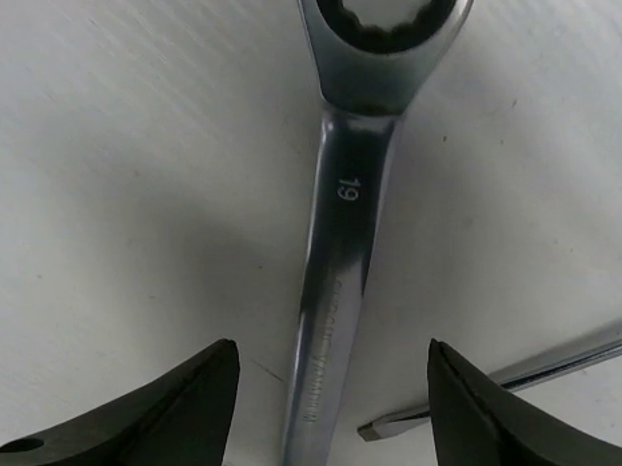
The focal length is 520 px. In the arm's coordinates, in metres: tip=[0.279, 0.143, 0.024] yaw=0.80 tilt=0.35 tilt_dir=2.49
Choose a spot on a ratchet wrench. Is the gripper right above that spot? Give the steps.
Ratchet wrench: at (373, 71)
Going straight down, the gripper lands at: (335, 329)
Offset right in the picture ≈ 0.010 m
Offset up in the picture ≈ 0.075 m
Picture right, in the arm's axes = (cos(yaw), sin(yaw)) = (cos(0.80), sin(0.80)) = (0.697, 0.717)
Picture up, in the arm's axes = (-sin(yaw), cos(yaw)) = (-0.717, 0.697)
Move = offset right * picture right + offset up * picture up = 0.010 * (0.697, 0.717) + 0.075 * (-0.717, 0.697) = (-0.047, 0.059) m
New position = tip + move = (0.279, 0.143) + (-0.047, 0.059) = (0.232, 0.202) m
Length of the move = sqrt((-0.047)^2 + 0.059^2) = 0.075 m
Lined up (within 0.02 m)? 0.075 >= 0.02, so no
